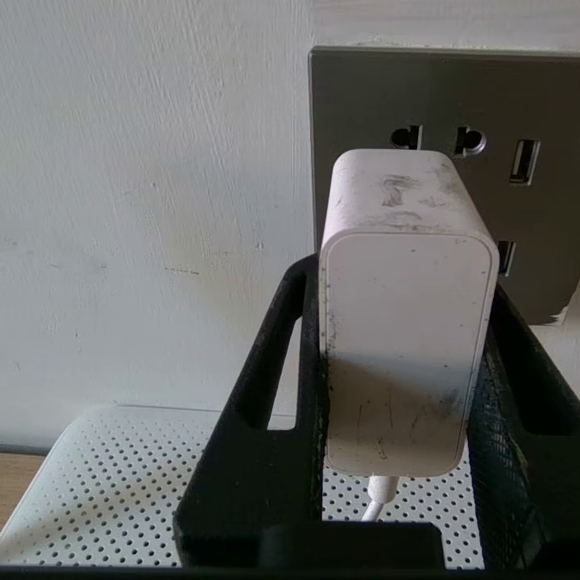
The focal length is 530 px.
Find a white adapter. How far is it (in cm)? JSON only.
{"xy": [408, 248], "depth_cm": 8.6}
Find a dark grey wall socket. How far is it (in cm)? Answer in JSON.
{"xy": [523, 113], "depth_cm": 14.7}
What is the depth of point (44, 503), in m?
0.213
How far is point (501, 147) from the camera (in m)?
0.154
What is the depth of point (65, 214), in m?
0.192
